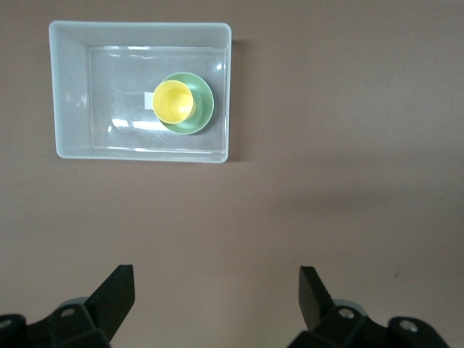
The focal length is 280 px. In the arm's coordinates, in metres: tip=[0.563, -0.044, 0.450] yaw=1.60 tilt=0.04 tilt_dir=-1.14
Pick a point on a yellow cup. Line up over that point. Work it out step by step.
Yellow cup: at (172, 98)
Going straight down, the gripper lands at: (237, 184)
Gap right in the picture ≈ -0.113 m
Gap up in the picture ≈ 0.172 m
Picture right, in the arm's axes = (cos(yaw), sin(yaw)) = (cos(1.60), sin(1.60)) = (-0.029, 1.000)
Picture up, in the arm's axes = (-sin(yaw), cos(yaw)) = (-1.000, -0.029)
Move = gap right × picture right + gap up × picture up = -0.113 × (-0.029, 1.000) + 0.172 × (-1.000, -0.029) = (-0.169, -0.118) m
New position = tip + move = (0.563, -0.044) + (-0.169, -0.118) = (0.394, -0.162) m
Distance to move = √((-0.169)² + (-0.118)²) = 0.206 m
Lined up to begin with (within 0.02 m)? 0.206 ≥ 0.02, so no
